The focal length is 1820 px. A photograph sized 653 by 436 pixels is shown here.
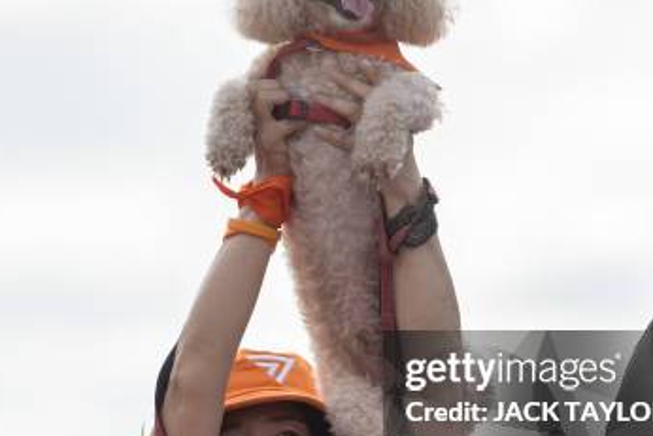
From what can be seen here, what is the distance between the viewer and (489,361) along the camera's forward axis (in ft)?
16.4

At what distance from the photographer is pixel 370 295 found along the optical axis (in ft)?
16.2

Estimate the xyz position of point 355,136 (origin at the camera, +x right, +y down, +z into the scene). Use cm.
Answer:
(8, -21, 484)

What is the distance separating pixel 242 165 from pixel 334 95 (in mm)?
317

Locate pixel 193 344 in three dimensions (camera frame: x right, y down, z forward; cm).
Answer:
(-34, 32, 463)

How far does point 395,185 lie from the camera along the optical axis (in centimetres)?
484

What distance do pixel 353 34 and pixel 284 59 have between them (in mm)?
205

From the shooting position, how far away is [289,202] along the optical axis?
194 inches

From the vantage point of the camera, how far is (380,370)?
4970 mm

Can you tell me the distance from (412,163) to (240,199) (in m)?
0.47

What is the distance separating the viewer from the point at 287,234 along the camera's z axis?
16.5 ft

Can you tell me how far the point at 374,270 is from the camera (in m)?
4.94

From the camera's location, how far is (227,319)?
15.2 ft

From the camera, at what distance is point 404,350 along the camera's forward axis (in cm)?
481

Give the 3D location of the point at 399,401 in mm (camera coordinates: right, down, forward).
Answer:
(194, 489, 4872)

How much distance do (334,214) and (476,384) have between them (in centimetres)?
59

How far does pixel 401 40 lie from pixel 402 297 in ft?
2.70

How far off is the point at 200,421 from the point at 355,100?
0.98m
